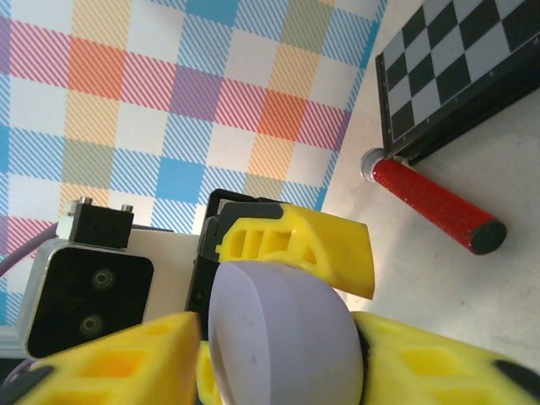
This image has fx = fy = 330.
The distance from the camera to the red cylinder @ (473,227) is 30 cm.
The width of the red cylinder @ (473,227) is 4 cm.
